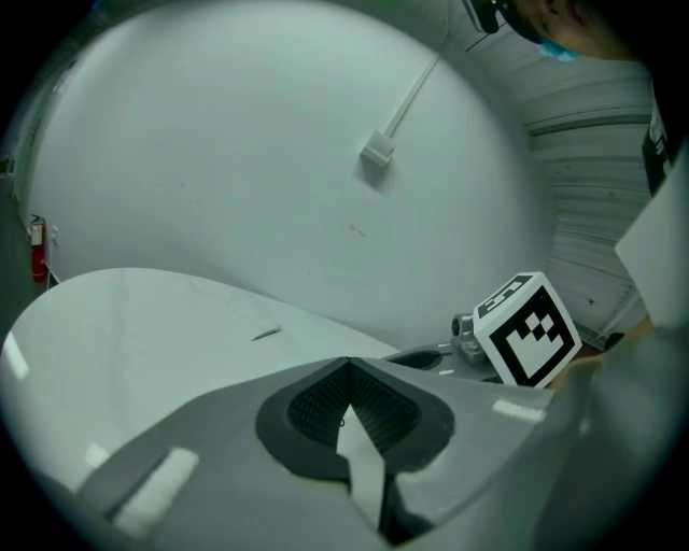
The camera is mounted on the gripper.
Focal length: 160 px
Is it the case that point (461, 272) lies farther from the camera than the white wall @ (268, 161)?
Yep
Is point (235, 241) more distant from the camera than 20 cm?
Yep
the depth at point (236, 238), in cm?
42.6 cm
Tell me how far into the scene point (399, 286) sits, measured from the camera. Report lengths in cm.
59.7 cm
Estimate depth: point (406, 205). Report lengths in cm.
51.3 cm
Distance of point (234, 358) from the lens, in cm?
23.0 cm
